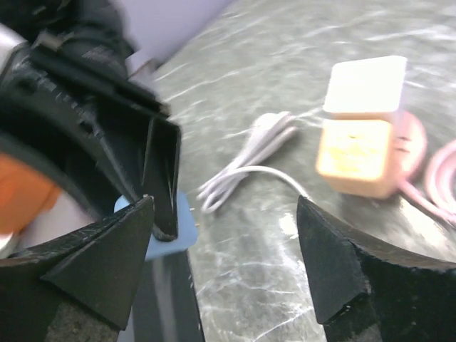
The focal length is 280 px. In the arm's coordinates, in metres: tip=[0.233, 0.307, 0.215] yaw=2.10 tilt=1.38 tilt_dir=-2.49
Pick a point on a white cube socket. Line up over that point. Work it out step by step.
White cube socket: pixel (365, 88)
Where the gripper would land: (331, 258)
Gap right in the image ≈ 0.076 m
Gap up in the image ≈ 0.133 m
Image right, in the arm's axes = (cos(yaw), sin(yaw)) = (cos(2.10), sin(2.10)) = (-0.505, 0.863)
Image up, in the arm's axes = (-sin(yaw), cos(yaw)) = (-0.863, -0.505)
Move = gap right × image right + gap up × image up = 0.076 × (-0.505, 0.863) + 0.133 × (-0.863, -0.505) = (-0.153, -0.002) m
New position = tip + move = (0.233, 0.307) + (-0.153, -0.002) = (0.080, 0.305) m
Length of the move = √((-0.153)² + (-0.002)²) = 0.153 m
Lined up to begin with (within 0.02 m)? 0.153 ≥ 0.02, so no
